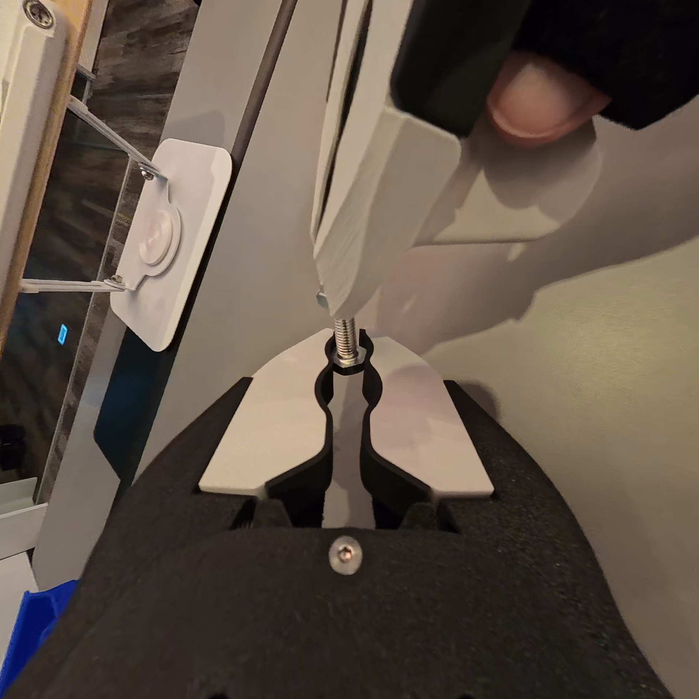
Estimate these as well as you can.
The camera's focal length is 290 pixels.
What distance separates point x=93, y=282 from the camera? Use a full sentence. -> In camera coordinates, point x=93, y=282 has a depth of 31.6 cm.
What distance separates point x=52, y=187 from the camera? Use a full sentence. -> In camera coordinates, point x=52, y=187 has a depth of 291.0 cm.
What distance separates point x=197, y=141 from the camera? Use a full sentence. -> In camera coordinates, point x=197, y=141 has a depth of 32.7 cm.
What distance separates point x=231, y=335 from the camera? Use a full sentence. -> In camera coordinates, point x=231, y=335 has a depth of 27.1 cm.
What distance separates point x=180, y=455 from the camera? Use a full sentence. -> In camera coordinates, point x=180, y=455 has a depth of 6.9 cm.
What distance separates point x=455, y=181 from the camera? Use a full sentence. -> In camera coordinates, point x=455, y=181 has a depth of 6.1 cm.
